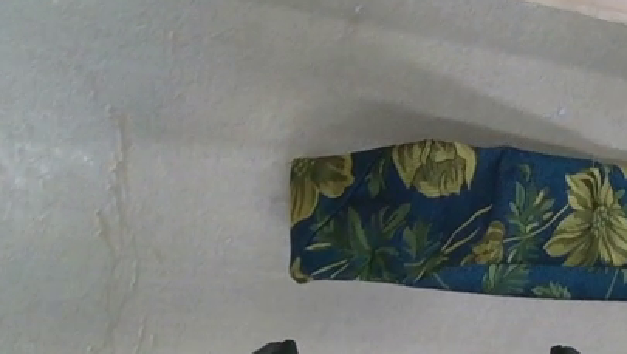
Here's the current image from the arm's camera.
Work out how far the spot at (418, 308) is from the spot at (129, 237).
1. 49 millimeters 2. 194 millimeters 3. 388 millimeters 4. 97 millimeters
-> 4.
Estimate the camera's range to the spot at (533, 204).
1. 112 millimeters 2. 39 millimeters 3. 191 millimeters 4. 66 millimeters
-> 3.
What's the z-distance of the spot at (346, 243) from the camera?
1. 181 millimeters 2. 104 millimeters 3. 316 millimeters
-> 1.
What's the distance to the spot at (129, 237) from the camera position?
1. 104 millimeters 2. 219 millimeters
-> 2.
